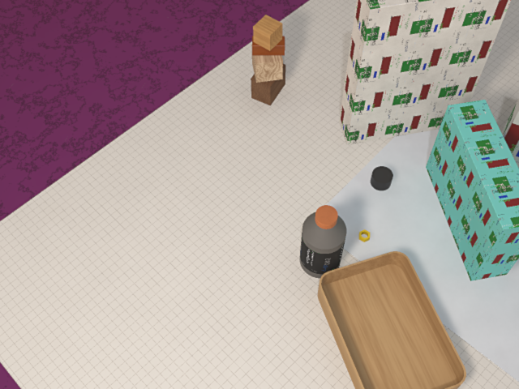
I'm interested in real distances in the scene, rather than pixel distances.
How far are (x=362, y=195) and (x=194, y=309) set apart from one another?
325mm

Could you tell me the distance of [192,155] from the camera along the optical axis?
3.553 feet

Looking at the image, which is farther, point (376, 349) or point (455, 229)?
point (455, 229)

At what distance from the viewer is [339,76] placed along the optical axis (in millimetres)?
1173

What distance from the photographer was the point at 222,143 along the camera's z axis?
1096mm

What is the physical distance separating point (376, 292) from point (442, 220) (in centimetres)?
16.8

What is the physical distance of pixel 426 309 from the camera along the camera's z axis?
91.3cm

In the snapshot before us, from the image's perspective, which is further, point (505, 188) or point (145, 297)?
point (145, 297)

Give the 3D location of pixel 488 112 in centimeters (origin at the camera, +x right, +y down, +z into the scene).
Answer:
(32.8, -11.8, 92.0)

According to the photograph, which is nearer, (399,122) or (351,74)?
(351,74)

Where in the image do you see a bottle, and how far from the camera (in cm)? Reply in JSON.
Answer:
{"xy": [322, 241], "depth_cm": 87.5}

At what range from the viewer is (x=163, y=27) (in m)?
2.140

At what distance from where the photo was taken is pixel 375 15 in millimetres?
850

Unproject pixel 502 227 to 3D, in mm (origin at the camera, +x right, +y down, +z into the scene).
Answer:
(310, 42, 821)

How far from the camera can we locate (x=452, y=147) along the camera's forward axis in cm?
93.7

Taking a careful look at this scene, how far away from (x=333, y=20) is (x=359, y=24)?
36.8cm

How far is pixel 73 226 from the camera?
1.012 metres

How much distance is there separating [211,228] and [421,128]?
1.301 ft

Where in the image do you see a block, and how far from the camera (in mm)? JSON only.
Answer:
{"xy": [268, 32], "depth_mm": 1019}
